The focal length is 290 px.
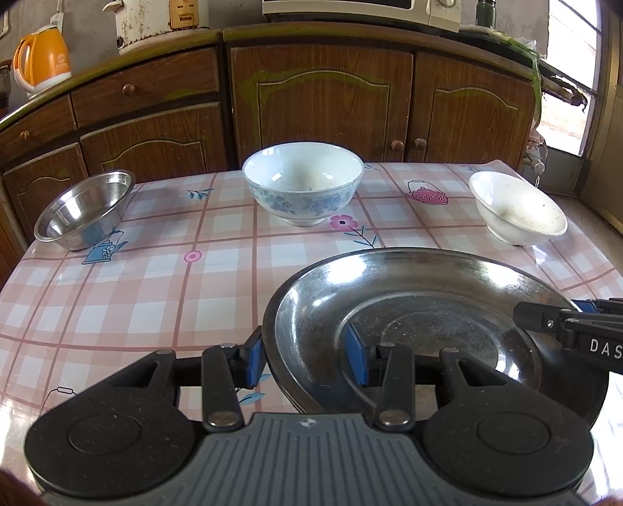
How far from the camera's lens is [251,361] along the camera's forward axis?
106 mm

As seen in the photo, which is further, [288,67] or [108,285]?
[288,67]

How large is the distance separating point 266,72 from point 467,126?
0.47 meters

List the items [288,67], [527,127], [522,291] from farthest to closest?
[527,127] > [288,67] > [522,291]

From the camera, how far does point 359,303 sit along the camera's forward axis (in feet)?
0.64

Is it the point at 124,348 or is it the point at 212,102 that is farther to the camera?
the point at 212,102

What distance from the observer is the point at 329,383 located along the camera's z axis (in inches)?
5.73

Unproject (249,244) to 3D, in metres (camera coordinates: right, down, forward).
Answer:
(-0.063, -0.022, 0.300)

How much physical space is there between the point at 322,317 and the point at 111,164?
2.145ft

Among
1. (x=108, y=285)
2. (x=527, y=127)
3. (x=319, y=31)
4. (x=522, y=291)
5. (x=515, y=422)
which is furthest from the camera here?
(x=527, y=127)

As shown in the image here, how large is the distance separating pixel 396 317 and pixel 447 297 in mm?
45

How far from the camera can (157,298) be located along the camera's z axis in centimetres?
24.4

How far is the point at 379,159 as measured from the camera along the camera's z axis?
1.991 feet

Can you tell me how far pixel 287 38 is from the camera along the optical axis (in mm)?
423

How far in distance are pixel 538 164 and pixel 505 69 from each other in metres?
0.28

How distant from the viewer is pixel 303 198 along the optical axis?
0.26m

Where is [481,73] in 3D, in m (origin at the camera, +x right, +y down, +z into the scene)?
(0.389, -0.435, 0.466)

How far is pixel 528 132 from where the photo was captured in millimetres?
557

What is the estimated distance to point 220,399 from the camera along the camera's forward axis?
0.224 feet

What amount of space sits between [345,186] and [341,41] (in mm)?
395

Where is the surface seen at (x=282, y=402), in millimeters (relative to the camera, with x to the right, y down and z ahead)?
(-18, 91, 179)

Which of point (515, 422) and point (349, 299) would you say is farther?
point (349, 299)

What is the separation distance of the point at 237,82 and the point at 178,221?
1.092 ft
